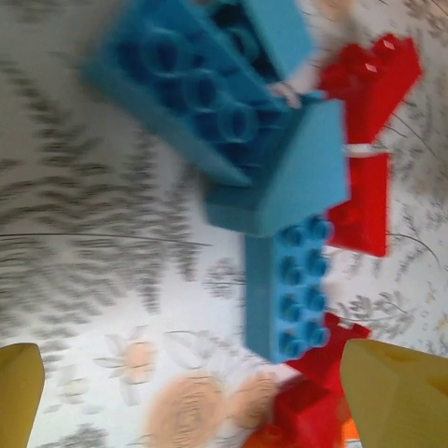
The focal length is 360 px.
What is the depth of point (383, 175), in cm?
15.5
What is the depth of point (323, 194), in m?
0.134
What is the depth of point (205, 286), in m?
0.151
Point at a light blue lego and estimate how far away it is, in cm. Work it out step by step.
Position in the image: (287, 265)
Opposite edges: (246, 289), (320, 289)
Size in pixels = 320 - 246 = 74 px
Physical size ≈ 3.3 cm
Distance = focal length * physical size / size in pixels = 360 * 3.3 / 74 = 16.1 cm
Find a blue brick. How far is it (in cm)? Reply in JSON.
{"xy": [166, 64], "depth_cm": 10.5}
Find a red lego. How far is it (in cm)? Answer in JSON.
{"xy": [371, 79], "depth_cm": 14.5}
